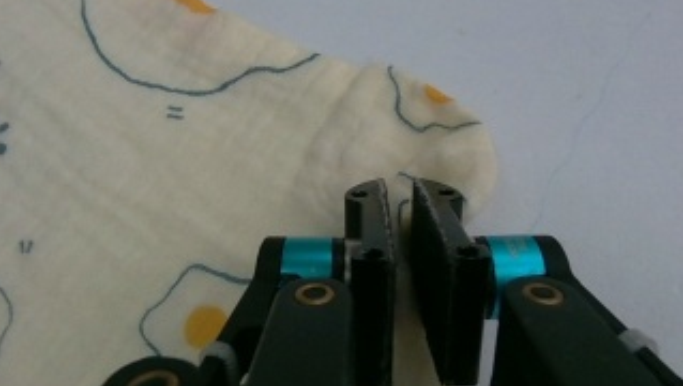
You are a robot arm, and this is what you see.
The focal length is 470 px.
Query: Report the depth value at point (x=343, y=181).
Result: 104 millimetres.
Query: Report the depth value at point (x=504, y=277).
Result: 76 millimetres.
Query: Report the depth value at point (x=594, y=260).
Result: 110 millimetres.
